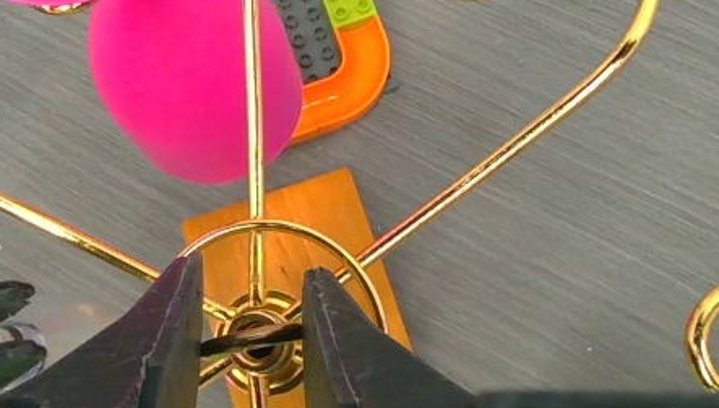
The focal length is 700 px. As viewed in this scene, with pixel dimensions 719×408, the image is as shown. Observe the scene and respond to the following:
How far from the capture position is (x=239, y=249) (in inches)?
17.89

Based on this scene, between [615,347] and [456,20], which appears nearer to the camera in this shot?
[615,347]

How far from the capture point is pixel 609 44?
1.682 feet

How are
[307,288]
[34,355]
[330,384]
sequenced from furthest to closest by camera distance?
[34,355] > [307,288] > [330,384]

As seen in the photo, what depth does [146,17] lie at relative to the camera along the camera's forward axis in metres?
0.22

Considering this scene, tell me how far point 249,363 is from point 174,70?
0.12 meters

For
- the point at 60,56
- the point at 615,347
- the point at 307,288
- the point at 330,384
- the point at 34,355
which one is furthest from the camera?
the point at 60,56

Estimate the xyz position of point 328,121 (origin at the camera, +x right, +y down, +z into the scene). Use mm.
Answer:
(-23, -56, 478)

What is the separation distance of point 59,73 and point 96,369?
1.568 ft

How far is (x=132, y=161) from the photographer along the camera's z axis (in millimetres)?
493

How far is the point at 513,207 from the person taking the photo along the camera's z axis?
1.610 feet

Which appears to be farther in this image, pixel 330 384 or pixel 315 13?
pixel 315 13

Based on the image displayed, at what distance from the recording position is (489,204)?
49.1 cm

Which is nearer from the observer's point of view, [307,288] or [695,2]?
[307,288]

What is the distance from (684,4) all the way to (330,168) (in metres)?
0.27

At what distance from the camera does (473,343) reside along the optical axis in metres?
0.47

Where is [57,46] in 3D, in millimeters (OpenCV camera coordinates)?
(-231, -120, 509)

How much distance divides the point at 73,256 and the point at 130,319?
16.19 inches

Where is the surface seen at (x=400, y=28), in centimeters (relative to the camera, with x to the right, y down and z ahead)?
(2.7, -12.6, 51.4)

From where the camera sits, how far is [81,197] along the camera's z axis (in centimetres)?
48.8

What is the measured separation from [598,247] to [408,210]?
0.13 metres

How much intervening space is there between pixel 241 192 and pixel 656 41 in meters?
0.31

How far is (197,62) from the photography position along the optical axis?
9.14 inches
